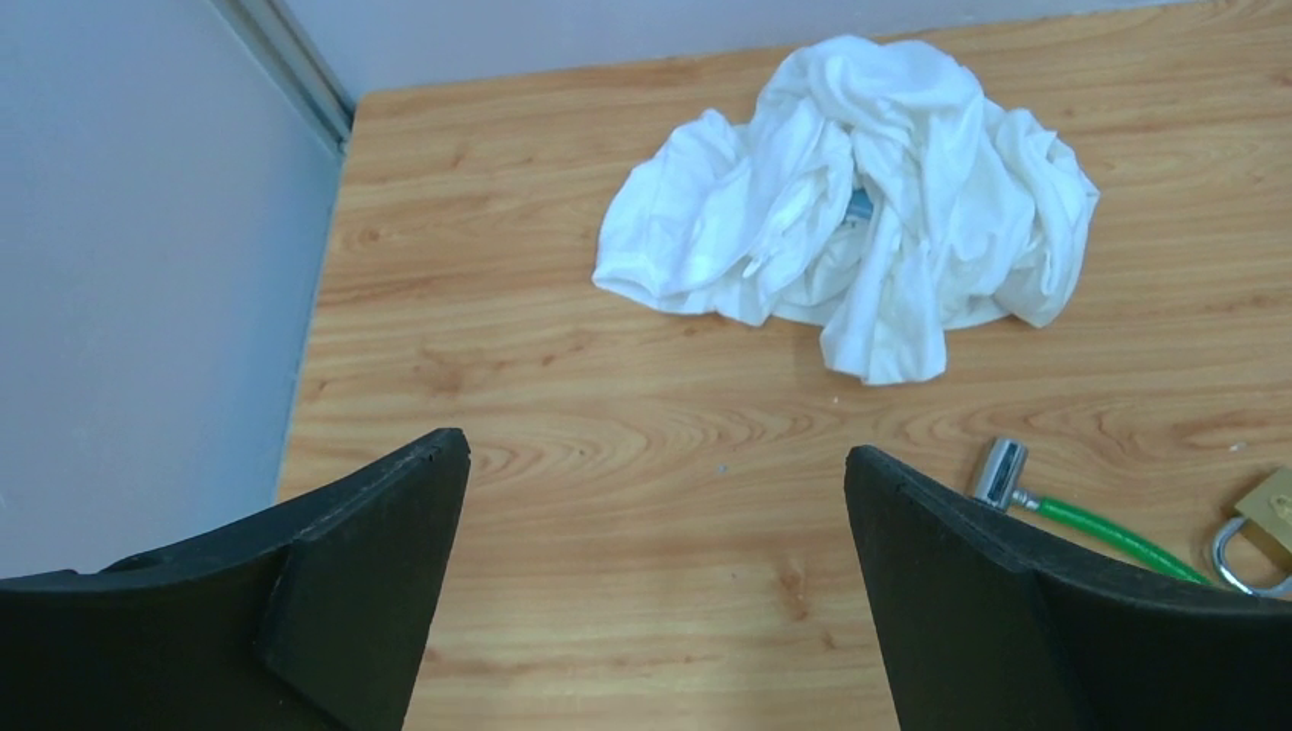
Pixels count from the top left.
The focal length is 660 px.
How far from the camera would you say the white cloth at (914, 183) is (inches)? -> 14.3 in
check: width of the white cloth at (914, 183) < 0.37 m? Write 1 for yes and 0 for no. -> 1
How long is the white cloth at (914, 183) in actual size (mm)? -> 279 mm
